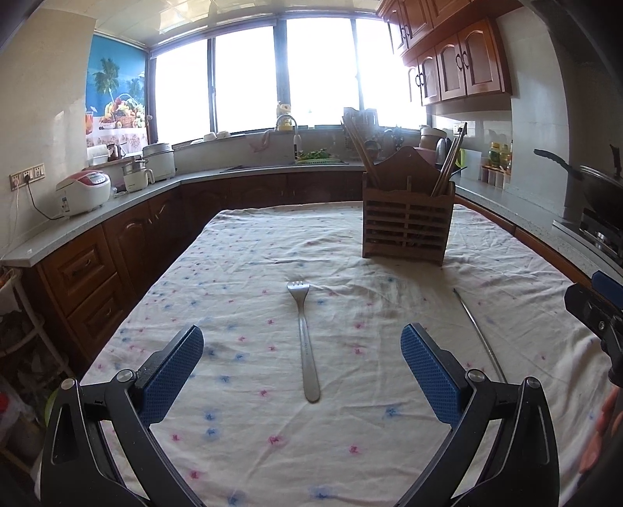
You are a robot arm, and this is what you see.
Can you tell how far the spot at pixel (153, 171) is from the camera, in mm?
1490 mm.

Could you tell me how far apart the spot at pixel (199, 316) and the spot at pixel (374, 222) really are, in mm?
289 mm.

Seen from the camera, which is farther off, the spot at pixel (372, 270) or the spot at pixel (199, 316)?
The spot at pixel (372, 270).

